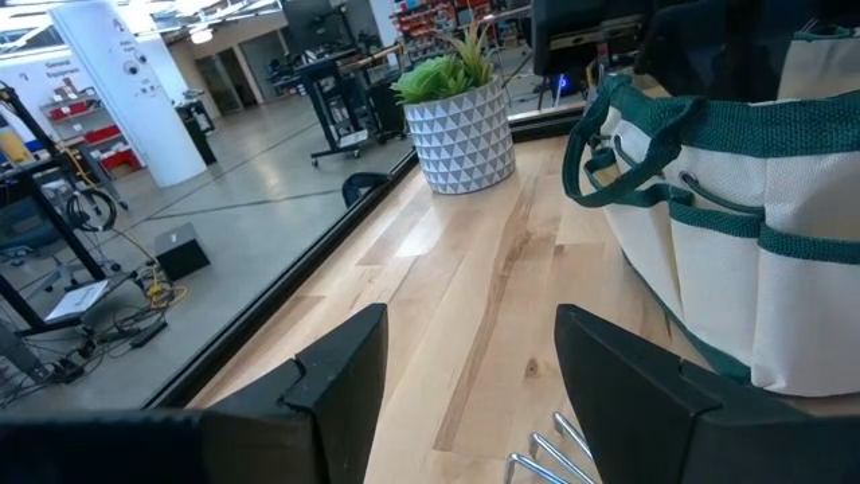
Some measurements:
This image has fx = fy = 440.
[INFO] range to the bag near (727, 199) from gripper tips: 13.8 cm
